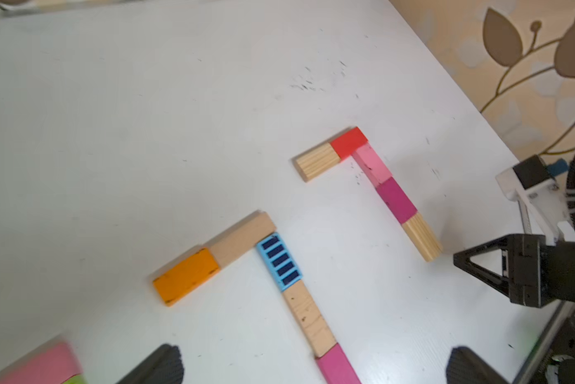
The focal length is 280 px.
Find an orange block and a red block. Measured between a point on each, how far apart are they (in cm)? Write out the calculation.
Orange block: at (186, 276), depth ≈ 27.7 cm
Red block: at (350, 142), depth ≈ 40.5 cm
Offset in the image plane ≈ 23.4 cm
Depth offset = 40.5 − 27.7 = 12.8 cm
Distance = √(offset in the image plane² + depth offset²) = √(23.4² + 12.8²) = 26.7 cm
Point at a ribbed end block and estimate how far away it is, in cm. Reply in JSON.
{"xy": [420, 235], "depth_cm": 38.4}
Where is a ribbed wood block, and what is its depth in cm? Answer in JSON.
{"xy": [315, 162], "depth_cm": 37.4}
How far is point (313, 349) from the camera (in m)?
0.291
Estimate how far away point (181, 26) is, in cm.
41.0
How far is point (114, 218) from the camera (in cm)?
29.0
